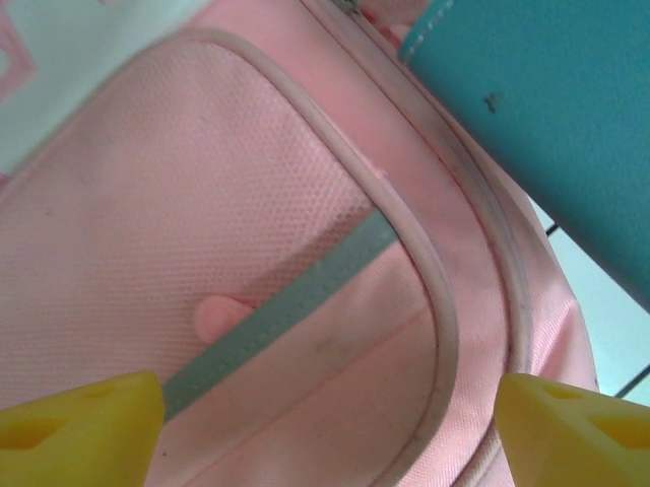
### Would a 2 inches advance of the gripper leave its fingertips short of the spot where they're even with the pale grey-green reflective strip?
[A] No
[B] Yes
A

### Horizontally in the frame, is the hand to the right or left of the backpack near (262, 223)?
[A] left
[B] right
B

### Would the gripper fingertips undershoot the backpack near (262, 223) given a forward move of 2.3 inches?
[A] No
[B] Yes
A

